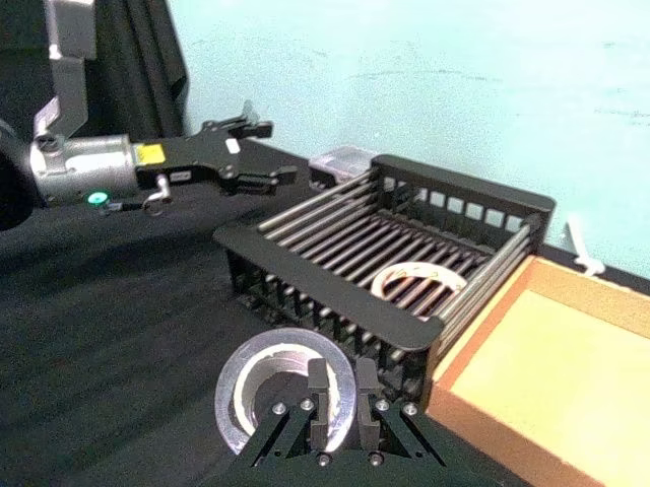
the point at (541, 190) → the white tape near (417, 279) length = 199 millimeters
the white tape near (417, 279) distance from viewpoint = 418 millimeters
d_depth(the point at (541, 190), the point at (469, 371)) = 150 millimeters
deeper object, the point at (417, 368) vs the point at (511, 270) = the point at (511, 270)
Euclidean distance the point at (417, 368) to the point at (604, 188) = 324 millimeters
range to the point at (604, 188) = 426 millimeters
